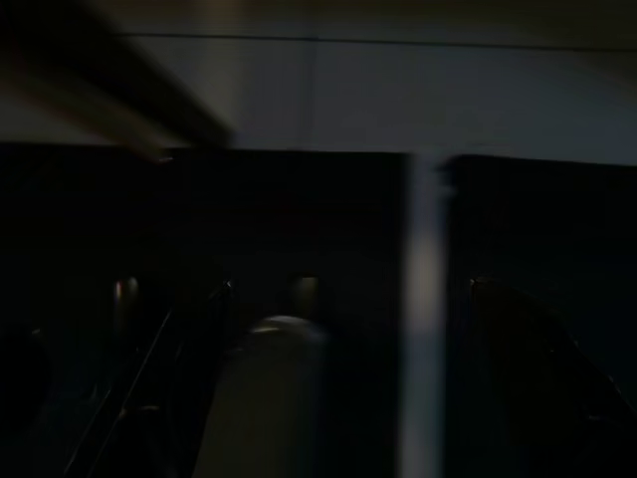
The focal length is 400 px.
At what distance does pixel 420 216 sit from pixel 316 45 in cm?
35.0

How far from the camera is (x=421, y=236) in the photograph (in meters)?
0.657

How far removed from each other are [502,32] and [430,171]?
36.4 centimetres

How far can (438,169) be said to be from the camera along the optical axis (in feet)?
2.199

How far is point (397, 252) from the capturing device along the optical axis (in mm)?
657

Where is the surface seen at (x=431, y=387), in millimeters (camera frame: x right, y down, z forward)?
(184, 253, 654)

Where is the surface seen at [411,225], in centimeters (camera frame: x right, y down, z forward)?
(15.2, -1.3, 65.8)

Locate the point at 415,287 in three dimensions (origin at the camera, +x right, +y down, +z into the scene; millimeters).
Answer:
(158, 88, 656)

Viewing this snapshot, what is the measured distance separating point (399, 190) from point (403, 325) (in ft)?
0.725

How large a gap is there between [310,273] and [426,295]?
0.194 meters

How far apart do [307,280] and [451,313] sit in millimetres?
243

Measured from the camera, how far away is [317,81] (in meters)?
0.692

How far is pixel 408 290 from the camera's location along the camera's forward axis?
65.6cm

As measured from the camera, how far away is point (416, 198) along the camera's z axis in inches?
26.01

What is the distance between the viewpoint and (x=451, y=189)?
665mm

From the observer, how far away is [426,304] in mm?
657

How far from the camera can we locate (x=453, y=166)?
0.675m

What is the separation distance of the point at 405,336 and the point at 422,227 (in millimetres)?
180
